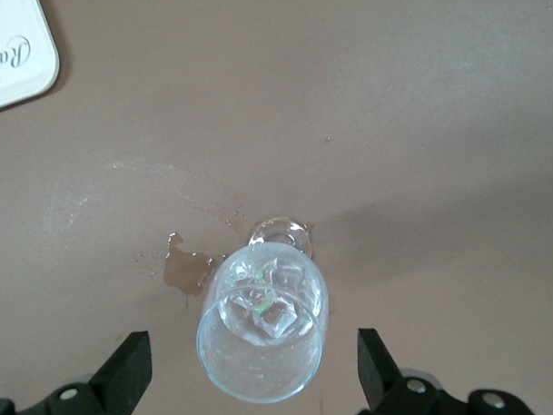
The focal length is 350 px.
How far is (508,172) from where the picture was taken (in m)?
0.345

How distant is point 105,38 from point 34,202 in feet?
0.628

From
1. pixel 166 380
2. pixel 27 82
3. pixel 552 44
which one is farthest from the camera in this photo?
pixel 166 380

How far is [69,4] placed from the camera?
0.352 m

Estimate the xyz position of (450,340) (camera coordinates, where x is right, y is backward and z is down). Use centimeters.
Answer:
(18.6, -37.0, 14.1)

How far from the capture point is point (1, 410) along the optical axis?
0.096m

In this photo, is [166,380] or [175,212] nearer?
[175,212]

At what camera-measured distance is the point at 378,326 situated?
0.374 m

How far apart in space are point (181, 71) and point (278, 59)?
0.099 metres

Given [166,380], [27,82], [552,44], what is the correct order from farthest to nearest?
[166,380] > [27,82] > [552,44]

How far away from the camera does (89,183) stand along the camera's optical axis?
1.228 ft

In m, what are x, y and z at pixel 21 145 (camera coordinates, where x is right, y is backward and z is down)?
(-0.273, -0.374, -0.066)

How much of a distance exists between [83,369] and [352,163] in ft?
1.255

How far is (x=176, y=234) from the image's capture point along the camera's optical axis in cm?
37.5

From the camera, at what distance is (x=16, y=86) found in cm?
36.2

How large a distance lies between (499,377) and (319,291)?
27.4 centimetres

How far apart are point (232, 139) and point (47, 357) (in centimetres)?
33.2

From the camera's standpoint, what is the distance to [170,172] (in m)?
0.367

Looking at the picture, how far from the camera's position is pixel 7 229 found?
387 millimetres

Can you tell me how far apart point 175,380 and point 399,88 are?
0.396m

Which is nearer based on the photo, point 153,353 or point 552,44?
point 552,44

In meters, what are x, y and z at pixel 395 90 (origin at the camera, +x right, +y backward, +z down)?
(0.116, -0.342, -0.115)
